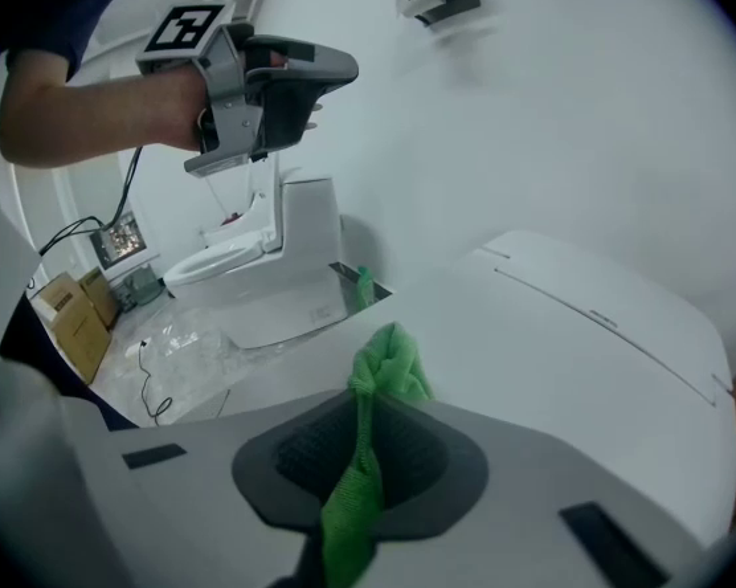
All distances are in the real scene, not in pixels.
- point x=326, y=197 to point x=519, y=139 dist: 58cm
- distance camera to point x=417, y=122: 48cm
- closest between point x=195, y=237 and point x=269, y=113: point x=269, y=113
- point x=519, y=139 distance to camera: 30cm
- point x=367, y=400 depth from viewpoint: 10cm
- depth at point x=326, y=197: 65cm
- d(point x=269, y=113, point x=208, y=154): 8cm
